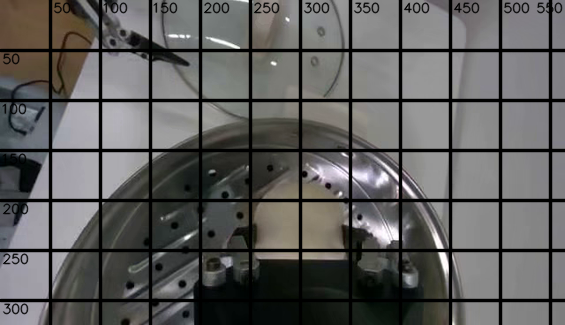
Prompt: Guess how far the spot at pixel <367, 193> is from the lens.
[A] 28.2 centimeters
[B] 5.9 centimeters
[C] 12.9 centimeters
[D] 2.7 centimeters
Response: [A]

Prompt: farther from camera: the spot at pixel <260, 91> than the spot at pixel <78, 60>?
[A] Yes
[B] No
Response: [B]

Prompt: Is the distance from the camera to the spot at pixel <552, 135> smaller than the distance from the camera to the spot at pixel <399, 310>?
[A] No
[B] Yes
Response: [A]

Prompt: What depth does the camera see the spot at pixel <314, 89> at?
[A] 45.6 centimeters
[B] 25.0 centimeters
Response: [A]

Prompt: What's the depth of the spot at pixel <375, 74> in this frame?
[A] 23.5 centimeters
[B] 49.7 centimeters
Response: [B]

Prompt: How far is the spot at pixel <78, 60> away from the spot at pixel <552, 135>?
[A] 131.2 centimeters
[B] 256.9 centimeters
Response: [A]

